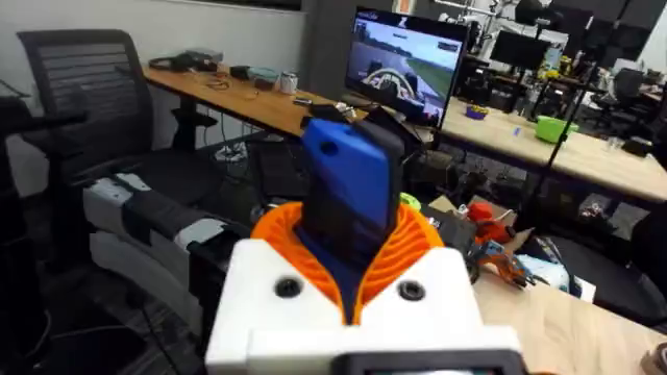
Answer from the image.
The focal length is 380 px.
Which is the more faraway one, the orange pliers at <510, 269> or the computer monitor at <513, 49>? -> the computer monitor
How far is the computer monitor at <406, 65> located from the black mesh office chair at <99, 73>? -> 48.8in
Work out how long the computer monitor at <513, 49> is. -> 24.5in
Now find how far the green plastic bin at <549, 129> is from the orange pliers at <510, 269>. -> 72.3in
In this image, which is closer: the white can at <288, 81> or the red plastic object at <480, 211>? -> the red plastic object
